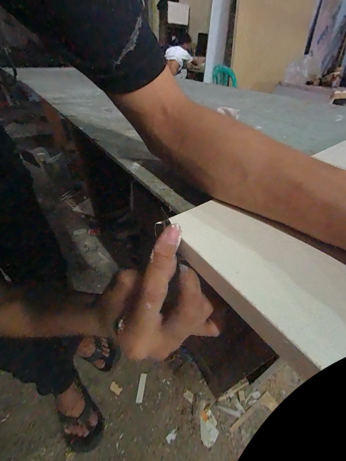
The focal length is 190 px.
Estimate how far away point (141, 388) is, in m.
0.70
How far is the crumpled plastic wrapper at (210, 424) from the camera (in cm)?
64.1
